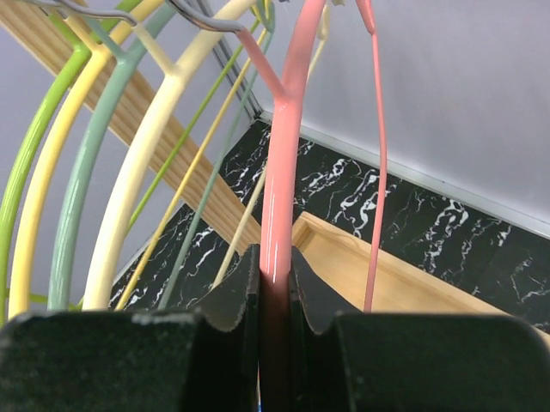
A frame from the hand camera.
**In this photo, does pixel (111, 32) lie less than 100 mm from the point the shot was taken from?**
no

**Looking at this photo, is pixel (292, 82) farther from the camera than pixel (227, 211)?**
no

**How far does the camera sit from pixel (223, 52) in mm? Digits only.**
738

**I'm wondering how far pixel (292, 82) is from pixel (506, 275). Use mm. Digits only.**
543

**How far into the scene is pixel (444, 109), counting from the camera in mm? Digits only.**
487

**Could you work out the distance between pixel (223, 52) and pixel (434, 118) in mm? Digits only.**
473

